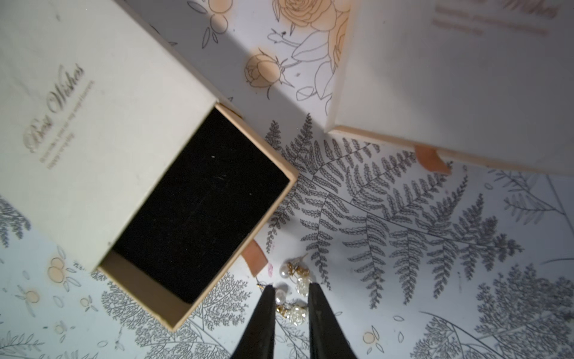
TCP lateral offset to the open-drawer box near (x=138, y=172): 0.062 m to the left.
the open-drawer box near (x=138, y=172) vert. offset from the gripper axis, wrist cam: 0.054 m up.
distance from fingertips to the earring near (x=290, y=269): 0.026 m.
jaw tips to the open-drawer box near (x=138, y=172) forward along the approach axis: 0.011 m.
